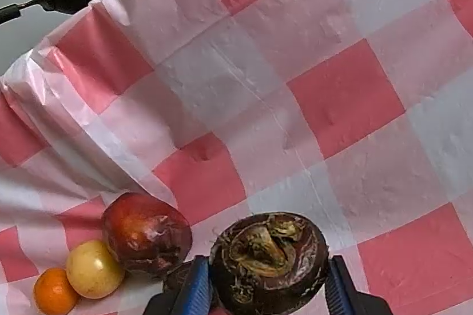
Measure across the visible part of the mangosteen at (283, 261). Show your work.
Physical span ≈ 4.0 cm
Edges: (213, 283), (327, 249)
Apparent span = √((327 − 213)² + (283 − 249)²) = 119 px
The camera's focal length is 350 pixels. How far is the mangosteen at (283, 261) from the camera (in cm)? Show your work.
Distance = focal length × physical span ÷ apparent span = 350 × 4.0 ÷ 119 = 11.8 cm
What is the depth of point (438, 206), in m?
0.171
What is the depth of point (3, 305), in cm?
27.3
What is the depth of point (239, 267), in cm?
10.9
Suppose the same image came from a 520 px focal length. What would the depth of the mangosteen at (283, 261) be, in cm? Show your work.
Distance = focal length × physical span ÷ apparent span = 520 × 4.0 ÷ 119 = 17.5 cm
